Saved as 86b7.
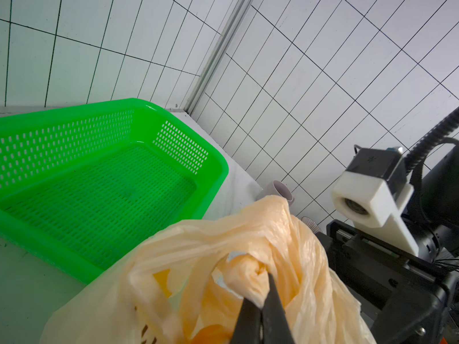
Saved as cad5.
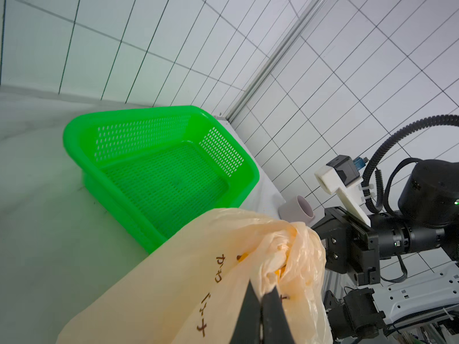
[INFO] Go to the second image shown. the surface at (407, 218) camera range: 22.7 cm
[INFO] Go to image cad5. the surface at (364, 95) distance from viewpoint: 61.7 cm
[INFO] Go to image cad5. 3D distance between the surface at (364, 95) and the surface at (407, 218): 54.9 cm
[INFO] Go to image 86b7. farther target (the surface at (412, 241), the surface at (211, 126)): the surface at (211, 126)
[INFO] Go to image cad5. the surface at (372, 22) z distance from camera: 57.9 cm
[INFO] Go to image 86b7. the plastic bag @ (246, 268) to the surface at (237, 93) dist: 75.6 cm
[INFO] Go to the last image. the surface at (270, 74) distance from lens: 80.0 cm
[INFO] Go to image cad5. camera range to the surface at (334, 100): 67.2 cm
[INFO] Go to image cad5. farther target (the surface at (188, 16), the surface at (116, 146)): the surface at (188, 16)
